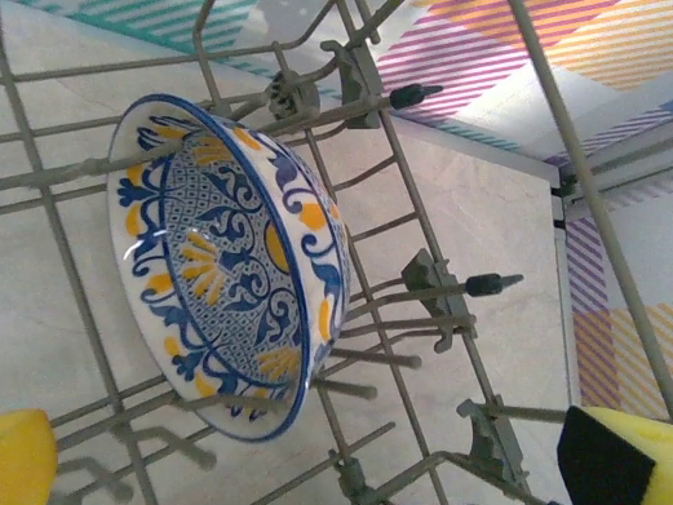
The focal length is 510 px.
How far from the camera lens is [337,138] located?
1.081 feet

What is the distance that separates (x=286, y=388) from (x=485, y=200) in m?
0.26

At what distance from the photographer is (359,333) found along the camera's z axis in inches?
10.67

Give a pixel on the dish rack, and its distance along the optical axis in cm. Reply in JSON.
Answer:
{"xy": [545, 67], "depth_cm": 17.6}

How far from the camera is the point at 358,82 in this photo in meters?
0.24

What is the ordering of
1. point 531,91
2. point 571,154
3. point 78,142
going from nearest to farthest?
point 571,154 < point 78,142 < point 531,91

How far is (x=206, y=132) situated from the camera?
0.17 m

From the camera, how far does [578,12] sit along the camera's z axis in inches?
11.32

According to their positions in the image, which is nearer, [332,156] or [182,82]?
[182,82]

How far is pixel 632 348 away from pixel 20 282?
44.6cm

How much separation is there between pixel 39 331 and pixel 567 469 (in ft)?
0.72

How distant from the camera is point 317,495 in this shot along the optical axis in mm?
274

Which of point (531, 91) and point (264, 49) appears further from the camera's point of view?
point (531, 91)

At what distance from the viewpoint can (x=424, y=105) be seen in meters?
0.37

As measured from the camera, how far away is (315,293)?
0.14 meters

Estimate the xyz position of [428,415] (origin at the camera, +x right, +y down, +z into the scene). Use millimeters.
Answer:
(57, 101, 322)

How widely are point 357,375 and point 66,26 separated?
0.830 feet

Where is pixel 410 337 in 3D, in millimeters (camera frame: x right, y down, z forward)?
(46, 54, 325)
